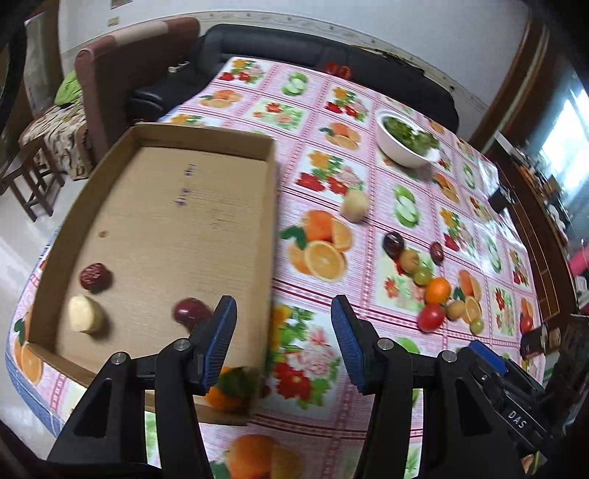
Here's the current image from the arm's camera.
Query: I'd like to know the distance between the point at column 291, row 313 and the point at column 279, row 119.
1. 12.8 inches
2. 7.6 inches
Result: 1
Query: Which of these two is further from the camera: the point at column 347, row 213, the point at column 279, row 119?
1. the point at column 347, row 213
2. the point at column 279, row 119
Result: 2
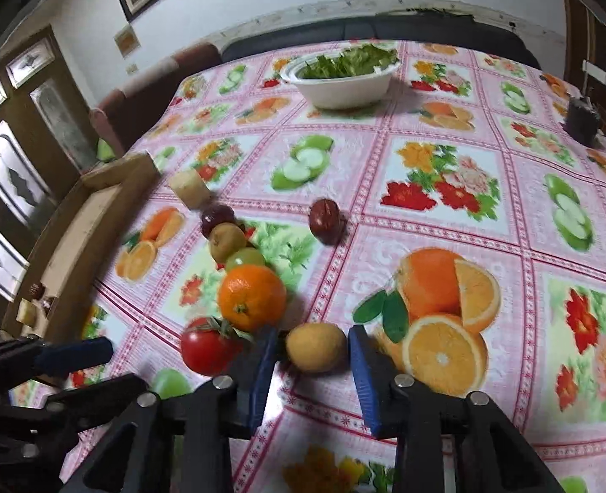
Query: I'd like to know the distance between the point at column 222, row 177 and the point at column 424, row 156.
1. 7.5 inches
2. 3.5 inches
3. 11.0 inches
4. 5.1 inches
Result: 1
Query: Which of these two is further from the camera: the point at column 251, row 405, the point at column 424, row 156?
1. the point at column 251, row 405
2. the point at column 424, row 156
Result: 2
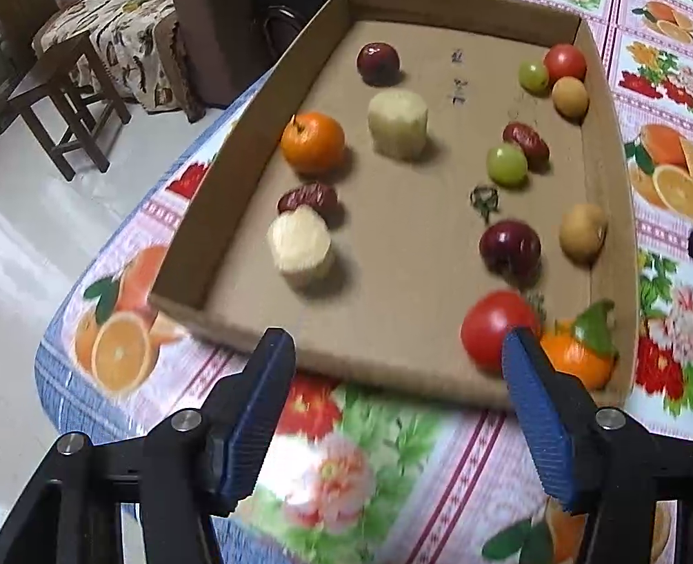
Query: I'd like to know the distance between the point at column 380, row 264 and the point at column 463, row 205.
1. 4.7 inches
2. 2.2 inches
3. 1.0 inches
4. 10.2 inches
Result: 2
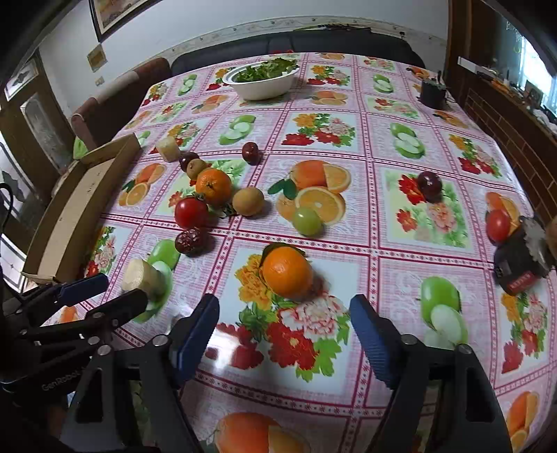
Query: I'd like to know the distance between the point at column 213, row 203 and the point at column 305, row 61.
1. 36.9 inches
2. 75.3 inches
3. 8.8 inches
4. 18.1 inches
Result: 4
